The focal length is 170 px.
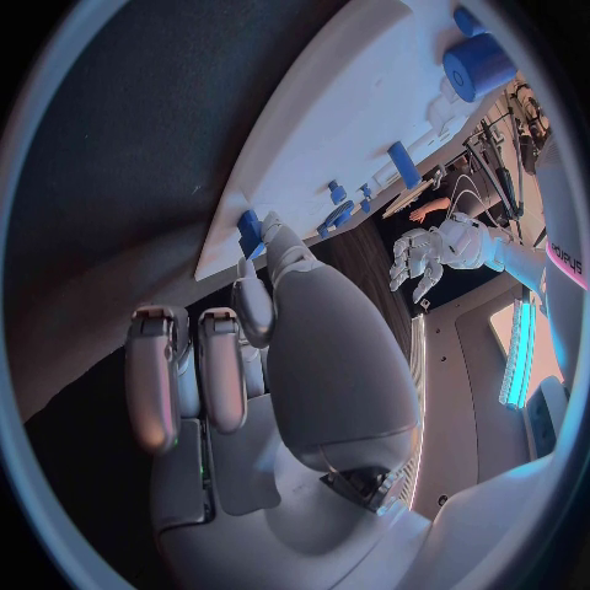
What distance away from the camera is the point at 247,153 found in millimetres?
70

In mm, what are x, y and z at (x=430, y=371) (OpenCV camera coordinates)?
(1811, 785, 1609)

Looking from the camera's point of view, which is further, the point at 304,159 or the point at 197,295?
the point at 197,295

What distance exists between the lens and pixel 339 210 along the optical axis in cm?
25.7

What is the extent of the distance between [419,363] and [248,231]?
2683 millimetres

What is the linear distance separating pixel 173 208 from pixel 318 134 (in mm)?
83

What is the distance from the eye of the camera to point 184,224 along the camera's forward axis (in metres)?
0.092

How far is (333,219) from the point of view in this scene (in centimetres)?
26.9

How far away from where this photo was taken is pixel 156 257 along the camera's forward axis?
9.5cm

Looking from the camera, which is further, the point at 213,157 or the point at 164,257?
the point at 164,257

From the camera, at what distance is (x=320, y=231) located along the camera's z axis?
30.0 cm

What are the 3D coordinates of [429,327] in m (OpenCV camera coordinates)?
(2.395, 0.435, 2.256)

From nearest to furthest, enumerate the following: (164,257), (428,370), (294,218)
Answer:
(164,257), (294,218), (428,370)

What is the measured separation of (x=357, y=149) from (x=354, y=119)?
0.037 meters

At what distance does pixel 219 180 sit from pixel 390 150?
147 mm

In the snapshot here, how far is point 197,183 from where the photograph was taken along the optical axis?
7.3 cm

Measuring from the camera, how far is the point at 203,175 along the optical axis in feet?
0.232

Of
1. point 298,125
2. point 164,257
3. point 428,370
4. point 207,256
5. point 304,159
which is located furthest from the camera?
point 428,370

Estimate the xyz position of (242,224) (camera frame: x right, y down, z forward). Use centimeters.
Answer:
(-3.6, -4.4, 11.8)

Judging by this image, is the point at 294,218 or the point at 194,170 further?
the point at 294,218

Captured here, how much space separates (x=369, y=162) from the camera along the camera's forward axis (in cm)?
13.1

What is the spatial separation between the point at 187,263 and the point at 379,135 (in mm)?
179

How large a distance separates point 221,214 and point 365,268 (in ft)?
5.496
